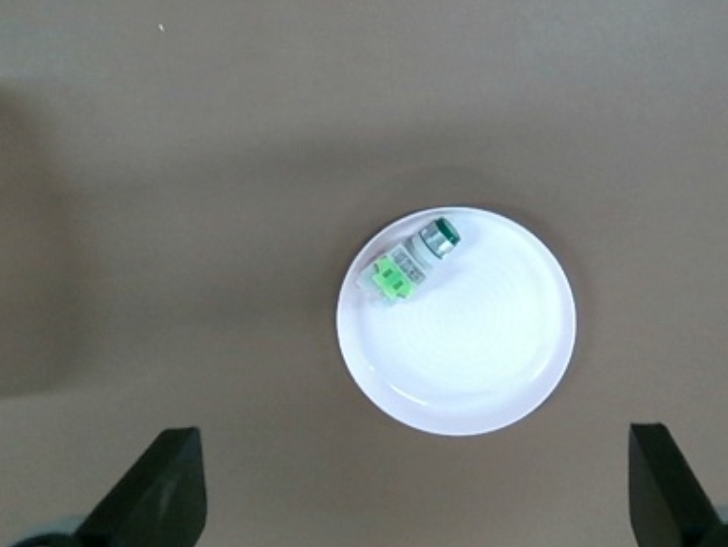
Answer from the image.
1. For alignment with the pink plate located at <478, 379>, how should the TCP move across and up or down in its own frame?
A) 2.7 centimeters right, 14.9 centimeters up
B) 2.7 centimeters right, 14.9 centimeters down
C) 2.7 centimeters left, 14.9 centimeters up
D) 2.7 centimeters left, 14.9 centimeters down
B
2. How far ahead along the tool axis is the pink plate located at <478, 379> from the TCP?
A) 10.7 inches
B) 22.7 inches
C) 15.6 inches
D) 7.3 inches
C
